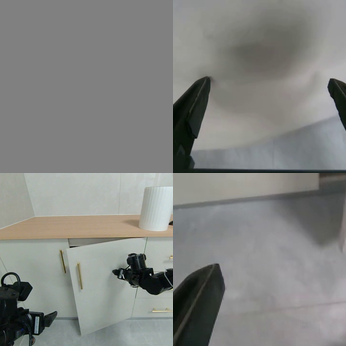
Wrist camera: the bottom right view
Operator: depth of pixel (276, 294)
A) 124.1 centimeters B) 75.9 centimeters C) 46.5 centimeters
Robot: B
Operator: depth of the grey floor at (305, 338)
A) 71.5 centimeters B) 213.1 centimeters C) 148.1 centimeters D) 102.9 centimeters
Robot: A
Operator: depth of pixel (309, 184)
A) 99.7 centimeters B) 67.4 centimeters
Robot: B
